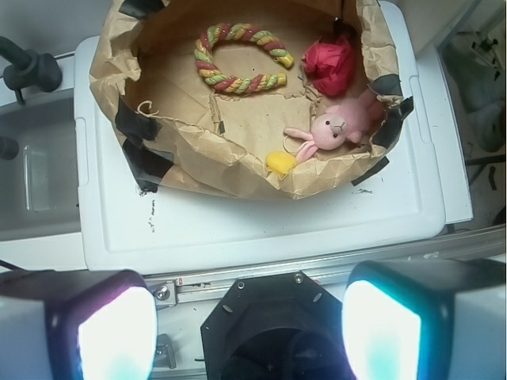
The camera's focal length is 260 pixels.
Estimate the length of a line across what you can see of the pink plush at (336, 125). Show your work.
Actual size ~ 4.2 cm
Opposite edges: (328, 107), (344, 142)
Size in pixels = sqrt((344 - 328)**2 + (142 - 107)**2) = 38 px
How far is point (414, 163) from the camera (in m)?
0.290
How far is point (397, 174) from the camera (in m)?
0.290
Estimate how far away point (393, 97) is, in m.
0.185
